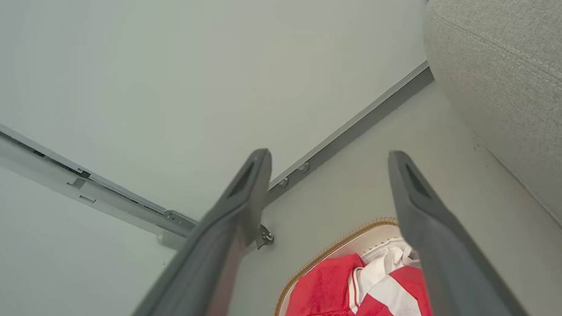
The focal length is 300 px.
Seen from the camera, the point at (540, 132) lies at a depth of 8.3in.
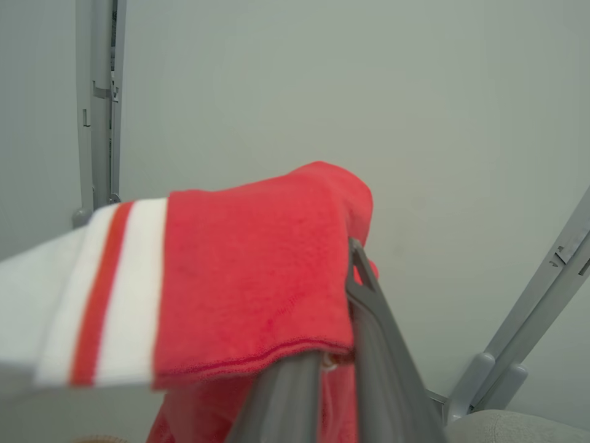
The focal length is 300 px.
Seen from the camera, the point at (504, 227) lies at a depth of 19.9in.
